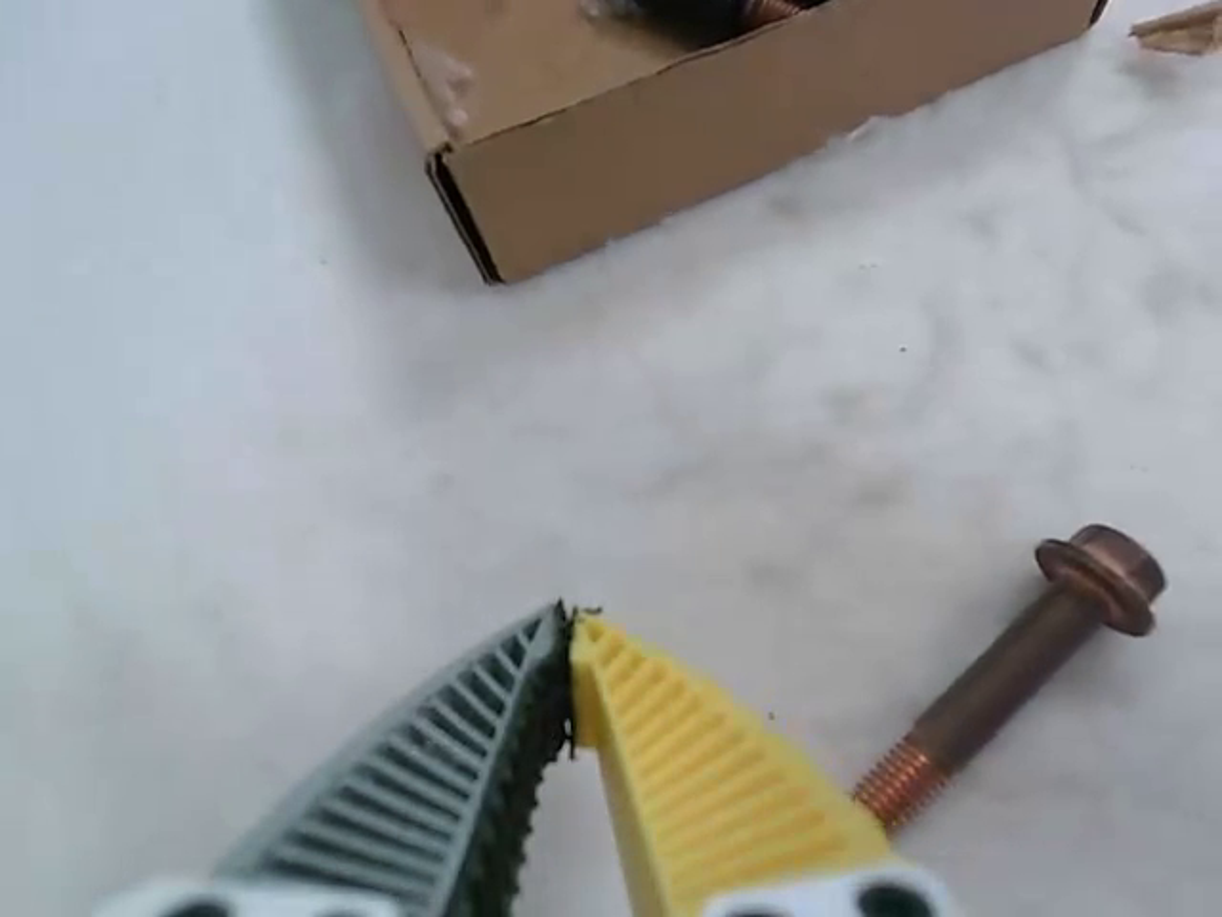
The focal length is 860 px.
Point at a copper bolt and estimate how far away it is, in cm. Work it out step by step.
Pixel: (1011, 663)
Endpoints: (878, 760), (1144, 548)
Apparent size = sqrt((1144 - 878)^2 + (760 - 548)^2) = 340 px
True size ≈ 5.8 cm
Depth = focal length * true size / apparent size = 860 * 5.8 / 340 = 14.7 cm
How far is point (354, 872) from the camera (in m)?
0.081
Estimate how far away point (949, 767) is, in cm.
14.6
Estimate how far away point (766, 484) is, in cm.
17.9
